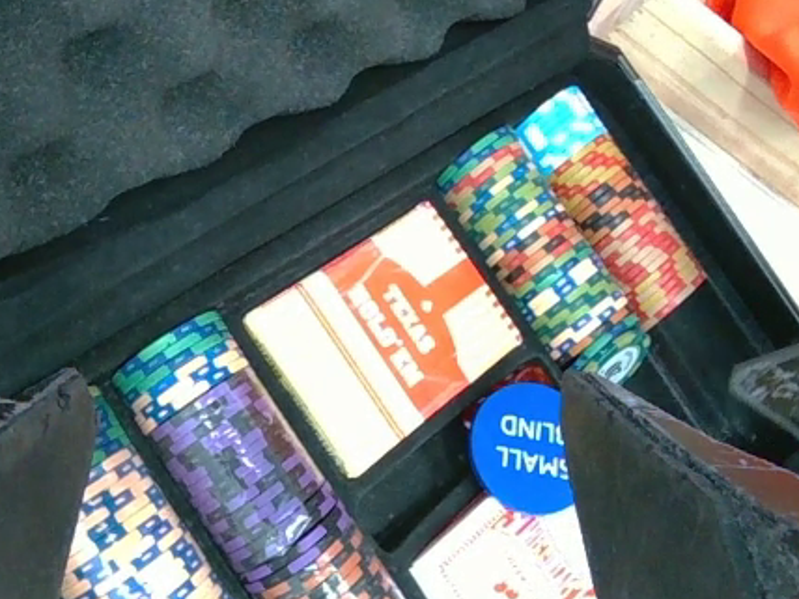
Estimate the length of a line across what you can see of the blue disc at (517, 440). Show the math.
Actual size ≈ 4.6 cm
Edges: (509, 385), (528, 512)
Size in the image = √((528 - 509)² + (512 - 385)²) = 128 px
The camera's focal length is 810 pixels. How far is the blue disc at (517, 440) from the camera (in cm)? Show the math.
Depth = focal length · actual size / size in the image = 810 · 4.6 / 128 = 29.1 cm
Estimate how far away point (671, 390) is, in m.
0.334
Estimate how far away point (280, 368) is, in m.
0.270
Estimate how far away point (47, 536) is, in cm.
12.4
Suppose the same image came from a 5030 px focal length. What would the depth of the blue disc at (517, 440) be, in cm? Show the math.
Depth = focal length · actual size / size in the image = 5030 · 4.6 / 128 = 180.8 cm
